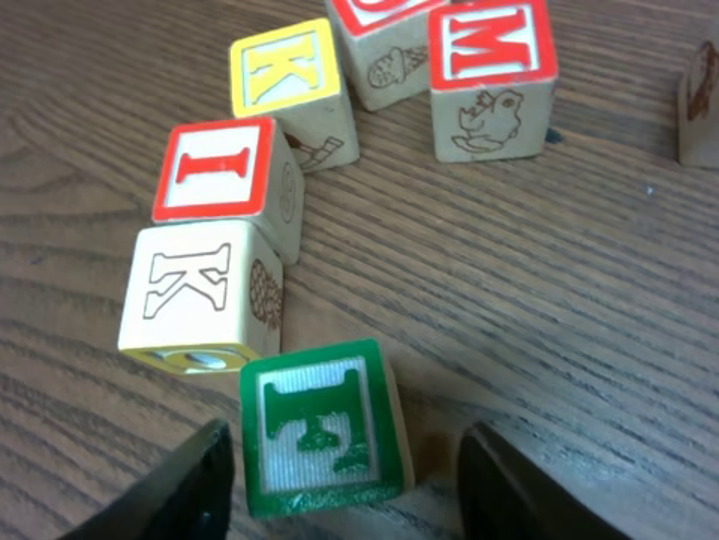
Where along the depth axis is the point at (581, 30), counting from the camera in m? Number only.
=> 0.159
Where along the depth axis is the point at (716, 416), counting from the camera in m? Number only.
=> 0.109
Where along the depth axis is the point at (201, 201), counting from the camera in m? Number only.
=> 0.118
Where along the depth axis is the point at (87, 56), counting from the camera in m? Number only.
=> 0.197
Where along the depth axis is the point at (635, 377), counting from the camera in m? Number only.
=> 0.115
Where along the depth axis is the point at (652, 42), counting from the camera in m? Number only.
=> 0.153
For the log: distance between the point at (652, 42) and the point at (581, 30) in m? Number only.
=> 0.021
